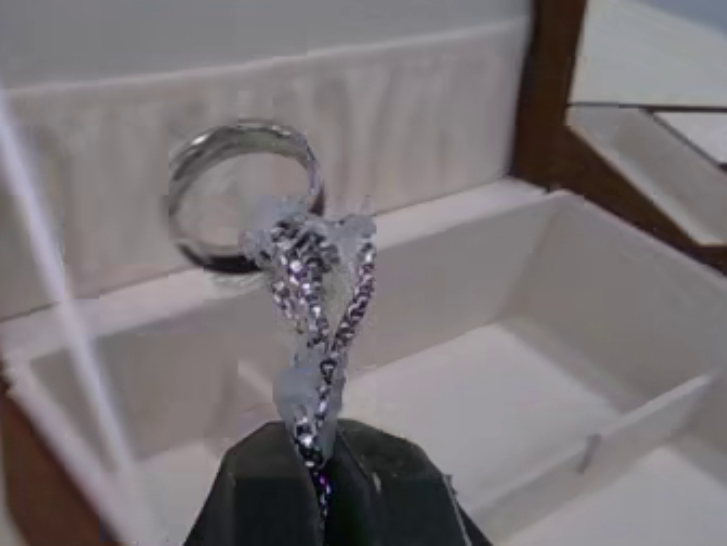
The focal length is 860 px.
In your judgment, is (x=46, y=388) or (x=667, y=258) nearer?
(x=46, y=388)

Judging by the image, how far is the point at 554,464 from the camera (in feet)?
0.834

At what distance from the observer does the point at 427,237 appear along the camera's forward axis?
0.301 m

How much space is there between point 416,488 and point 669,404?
0.236 metres

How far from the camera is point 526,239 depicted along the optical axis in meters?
0.342

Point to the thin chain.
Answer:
(306,291)

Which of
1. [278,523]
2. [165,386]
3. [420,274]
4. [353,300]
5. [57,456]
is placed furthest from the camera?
[420,274]

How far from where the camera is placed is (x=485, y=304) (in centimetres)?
34.3

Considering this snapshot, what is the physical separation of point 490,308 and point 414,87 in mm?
92

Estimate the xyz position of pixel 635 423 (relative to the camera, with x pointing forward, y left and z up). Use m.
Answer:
(0.281, -0.085, -0.048)

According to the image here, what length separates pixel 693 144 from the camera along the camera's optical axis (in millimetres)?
501

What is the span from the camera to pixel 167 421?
0.245 m

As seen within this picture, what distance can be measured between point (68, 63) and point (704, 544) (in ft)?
0.766

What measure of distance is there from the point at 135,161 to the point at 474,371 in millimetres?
151

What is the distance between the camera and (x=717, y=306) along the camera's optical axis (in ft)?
1.005

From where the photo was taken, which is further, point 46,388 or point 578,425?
point 578,425

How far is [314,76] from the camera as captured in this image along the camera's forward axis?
0.277 meters

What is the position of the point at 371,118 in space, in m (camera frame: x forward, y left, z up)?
(0.299, -0.002, 0.052)
